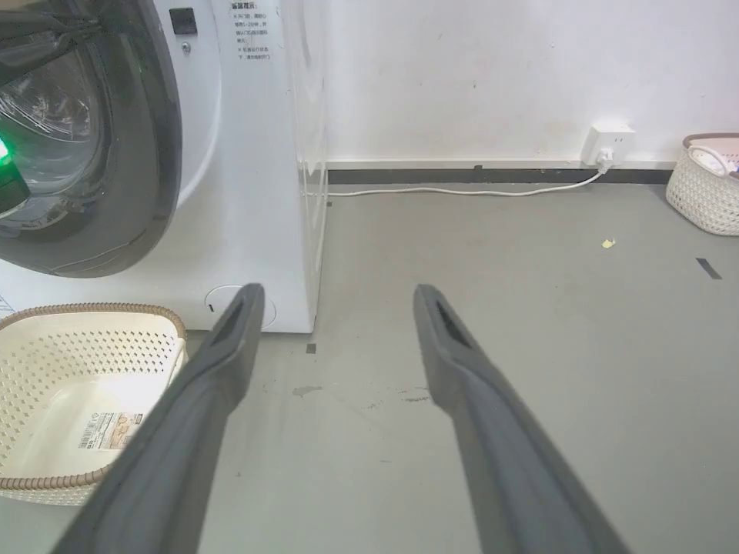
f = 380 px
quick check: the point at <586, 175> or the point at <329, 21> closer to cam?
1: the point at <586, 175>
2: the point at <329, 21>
2
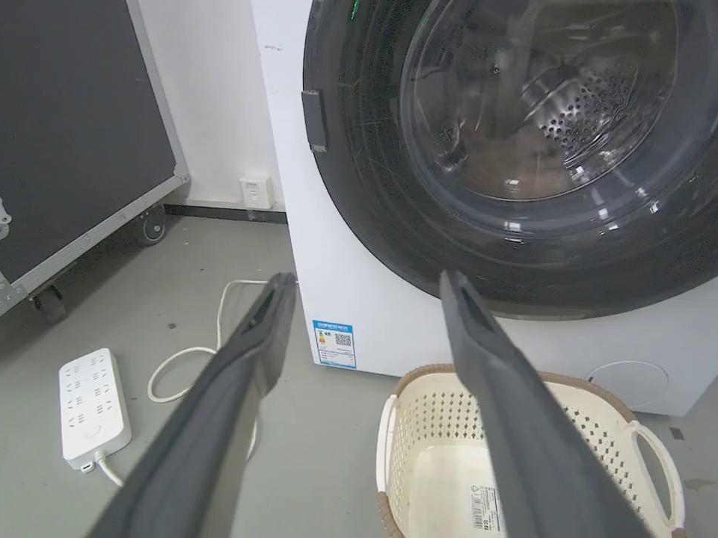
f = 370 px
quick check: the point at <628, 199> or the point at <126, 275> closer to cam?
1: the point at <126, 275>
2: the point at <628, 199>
2
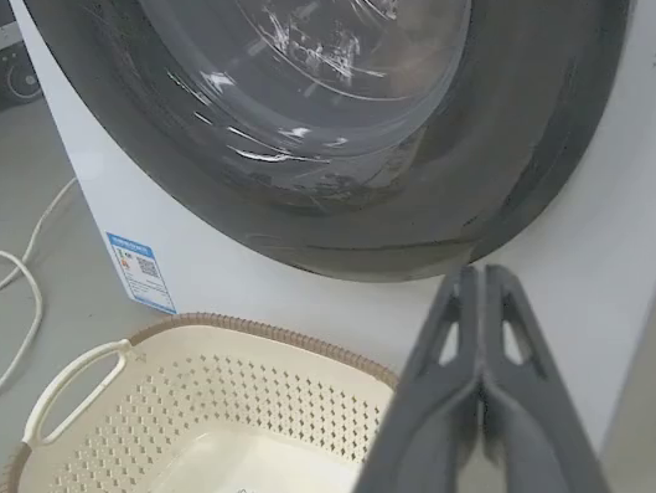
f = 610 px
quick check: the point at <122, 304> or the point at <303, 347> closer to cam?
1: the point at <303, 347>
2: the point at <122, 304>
1
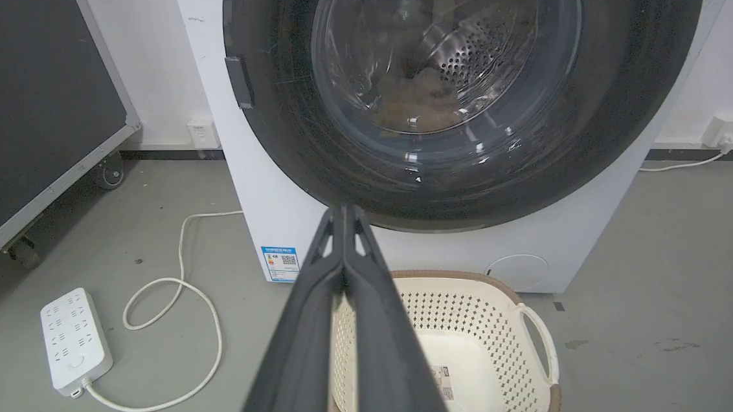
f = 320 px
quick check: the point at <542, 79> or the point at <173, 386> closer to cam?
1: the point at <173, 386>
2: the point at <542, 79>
2
